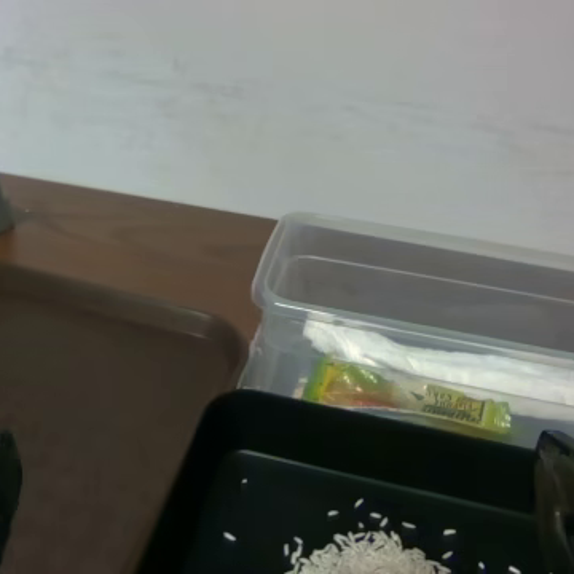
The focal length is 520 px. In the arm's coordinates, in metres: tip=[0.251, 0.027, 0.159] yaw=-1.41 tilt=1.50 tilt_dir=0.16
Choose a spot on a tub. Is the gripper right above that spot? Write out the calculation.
Tub: pixel (496, 303)
Spot straight below the gripper: below the picture
Error right in the picture ≈ 0.173 m
Error up in the picture ≈ 0.262 m
Picture right, in the arm's axes = (cos(yaw), sin(yaw)) = (cos(-1.41), sin(-1.41)) = (0.160, -0.987)
Picture up, in the arm's axes = (-sin(yaw), cos(yaw)) = (0.987, 0.160)
Move = error right * picture right + error up * picture up = 0.173 * (0.160, -0.987) + 0.262 * (0.987, 0.160) = (0.286, -0.129) m
New position = tip + move = (0.251, 0.027) + (0.286, -0.129) = (0.537, -0.102) m
Distance to move = sqrt(0.286^2 + (-0.129)^2) = 0.314 m
Lined up (within 0.02 m)? 0.314 >= 0.02, so no
